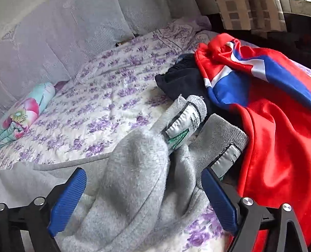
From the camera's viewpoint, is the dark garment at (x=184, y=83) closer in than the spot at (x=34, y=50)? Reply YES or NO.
YES
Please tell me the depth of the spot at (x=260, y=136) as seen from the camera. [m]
0.118 m
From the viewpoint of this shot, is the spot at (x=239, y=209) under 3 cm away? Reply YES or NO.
NO
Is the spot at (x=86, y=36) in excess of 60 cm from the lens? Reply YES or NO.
YES
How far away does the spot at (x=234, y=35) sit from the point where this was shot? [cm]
54.3 cm
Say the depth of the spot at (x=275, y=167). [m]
0.117 m
